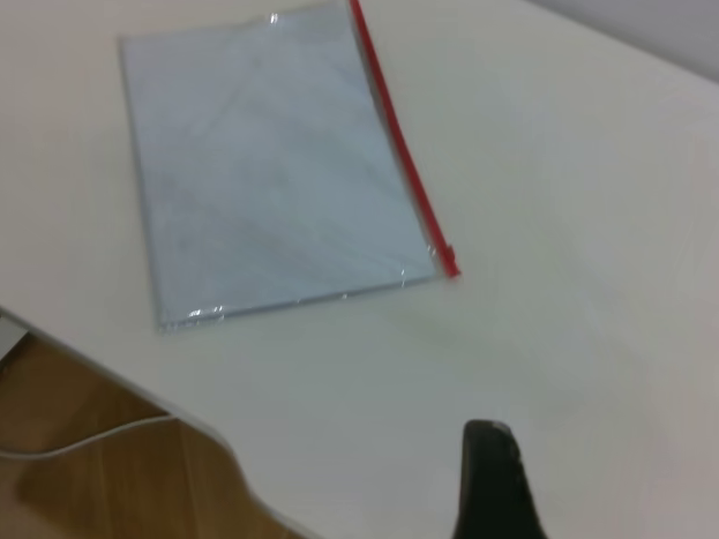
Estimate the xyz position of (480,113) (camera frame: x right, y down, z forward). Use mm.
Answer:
(115, -149, 673)

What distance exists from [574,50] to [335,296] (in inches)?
15.42

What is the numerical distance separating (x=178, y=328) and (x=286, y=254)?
104 mm

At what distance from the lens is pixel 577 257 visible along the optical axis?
59.3cm

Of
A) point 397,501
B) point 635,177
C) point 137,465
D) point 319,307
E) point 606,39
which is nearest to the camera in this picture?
point 397,501

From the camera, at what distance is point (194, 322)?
52.7 centimetres

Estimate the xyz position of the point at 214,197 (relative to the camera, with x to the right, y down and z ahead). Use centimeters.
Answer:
(-12.2, -6.0, 59.0)

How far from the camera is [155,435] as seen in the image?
4.053ft

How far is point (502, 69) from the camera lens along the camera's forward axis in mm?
708

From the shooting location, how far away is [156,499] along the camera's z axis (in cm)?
117.9

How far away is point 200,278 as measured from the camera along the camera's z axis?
547mm

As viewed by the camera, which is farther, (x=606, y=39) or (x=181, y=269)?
(x=606, y=39)

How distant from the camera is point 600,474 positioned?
49.3 centimetres

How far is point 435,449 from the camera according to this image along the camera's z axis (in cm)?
49.2

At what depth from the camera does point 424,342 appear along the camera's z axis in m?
0.536

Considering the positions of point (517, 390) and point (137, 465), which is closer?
point (517, 390)

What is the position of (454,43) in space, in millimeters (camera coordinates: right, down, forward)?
(96, -231, 723)

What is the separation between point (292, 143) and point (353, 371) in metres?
0.226

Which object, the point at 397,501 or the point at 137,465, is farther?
the point at 137,465

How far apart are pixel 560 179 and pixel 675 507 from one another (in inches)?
11.43

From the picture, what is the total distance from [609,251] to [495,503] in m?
0.542

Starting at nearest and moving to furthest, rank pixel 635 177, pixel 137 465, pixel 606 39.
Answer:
pixel 635 177
pixel 606 39
pixel 137 465

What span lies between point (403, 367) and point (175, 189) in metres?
0.243
